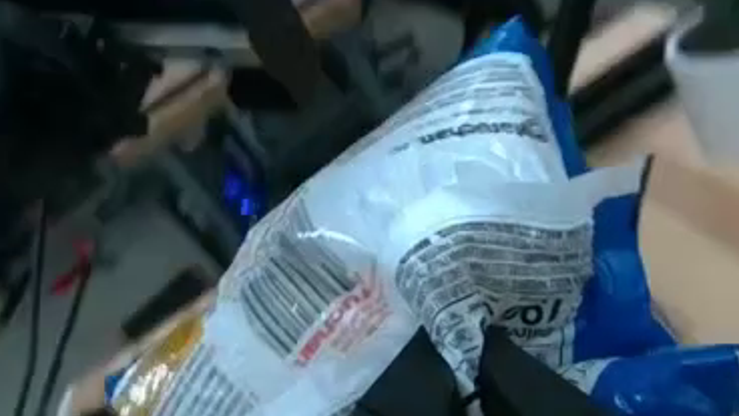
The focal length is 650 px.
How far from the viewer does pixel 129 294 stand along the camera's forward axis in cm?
291.9

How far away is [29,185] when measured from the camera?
20.7cm

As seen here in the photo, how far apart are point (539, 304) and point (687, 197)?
366 mm

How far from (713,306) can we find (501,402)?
0.319 metres

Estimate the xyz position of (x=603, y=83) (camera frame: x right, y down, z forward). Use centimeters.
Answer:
(20.5, -10.8, 56.5)

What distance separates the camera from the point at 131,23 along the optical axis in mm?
210

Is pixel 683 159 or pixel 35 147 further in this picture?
pixel 683 159

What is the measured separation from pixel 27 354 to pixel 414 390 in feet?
11.334

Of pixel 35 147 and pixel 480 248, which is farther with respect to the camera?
pixel 35 147

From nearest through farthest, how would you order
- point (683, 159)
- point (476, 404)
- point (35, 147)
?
point (476, 404), point (35, 147), point (683, 159)

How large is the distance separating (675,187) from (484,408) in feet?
1.331

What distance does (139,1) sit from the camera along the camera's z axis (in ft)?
0.667

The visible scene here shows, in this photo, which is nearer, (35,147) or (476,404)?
(476,404)

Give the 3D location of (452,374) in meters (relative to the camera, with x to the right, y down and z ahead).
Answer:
(0.011, 0.022, 0.085)

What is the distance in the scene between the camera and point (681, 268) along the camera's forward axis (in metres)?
0.378

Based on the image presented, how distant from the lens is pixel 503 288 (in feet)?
0.338

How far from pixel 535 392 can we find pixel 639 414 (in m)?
0.033

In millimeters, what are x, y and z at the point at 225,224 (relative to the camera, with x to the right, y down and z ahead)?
(-378, 45, 1746)

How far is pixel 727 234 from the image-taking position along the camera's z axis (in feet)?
1.247

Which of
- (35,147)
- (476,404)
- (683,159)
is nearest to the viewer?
(476,404)

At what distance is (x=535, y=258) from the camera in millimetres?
105

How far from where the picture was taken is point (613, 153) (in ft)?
1.666

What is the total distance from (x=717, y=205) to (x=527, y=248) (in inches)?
14.09
